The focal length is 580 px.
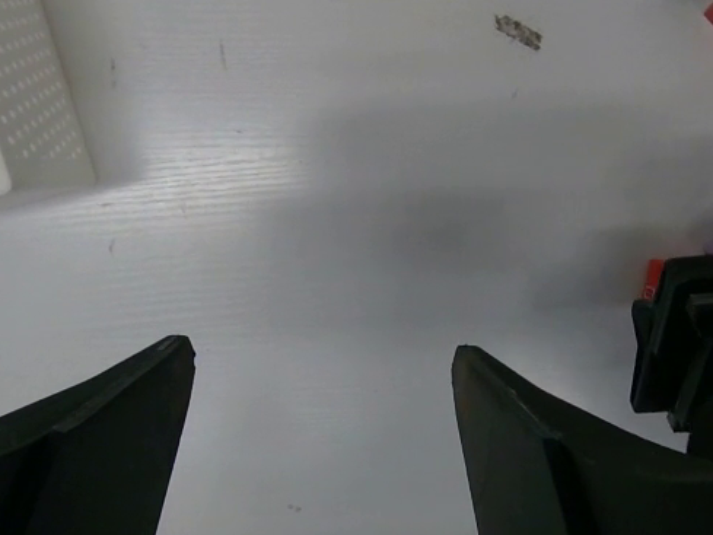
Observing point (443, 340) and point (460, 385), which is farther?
point (443, 340)

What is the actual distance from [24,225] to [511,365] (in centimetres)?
32.0

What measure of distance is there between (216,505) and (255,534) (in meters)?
0.035

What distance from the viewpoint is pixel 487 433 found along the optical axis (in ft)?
0.366

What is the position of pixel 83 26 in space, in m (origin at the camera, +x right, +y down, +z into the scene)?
(-0.155, -0.137, 0.325)

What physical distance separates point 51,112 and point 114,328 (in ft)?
0.437

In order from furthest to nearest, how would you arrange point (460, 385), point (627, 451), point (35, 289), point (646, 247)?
point (646, 247) → point (35, 289) → point (460, 385) → point (627, 451)

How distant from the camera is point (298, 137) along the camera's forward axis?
34.5cm

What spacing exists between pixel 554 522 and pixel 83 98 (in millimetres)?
342

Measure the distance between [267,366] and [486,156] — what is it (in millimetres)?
190

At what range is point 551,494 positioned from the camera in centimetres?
7.7

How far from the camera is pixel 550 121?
355mm

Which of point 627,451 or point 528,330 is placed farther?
point 528,330

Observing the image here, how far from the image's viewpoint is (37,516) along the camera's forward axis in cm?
7.4

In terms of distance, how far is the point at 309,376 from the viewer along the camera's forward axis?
371 millimetres

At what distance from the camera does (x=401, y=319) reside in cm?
36.9

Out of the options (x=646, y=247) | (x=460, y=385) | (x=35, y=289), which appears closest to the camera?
(x=460, y=385)

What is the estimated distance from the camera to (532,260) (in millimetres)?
369

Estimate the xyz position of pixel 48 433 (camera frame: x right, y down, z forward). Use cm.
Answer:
(-4.6, 2.5, 8.3)

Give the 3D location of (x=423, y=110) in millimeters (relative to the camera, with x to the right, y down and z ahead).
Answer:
(40, -94, 347)

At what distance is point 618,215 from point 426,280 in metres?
0.130

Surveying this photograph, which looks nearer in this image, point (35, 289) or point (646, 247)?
point (35, 289)

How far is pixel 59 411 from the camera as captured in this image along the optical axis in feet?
0.309
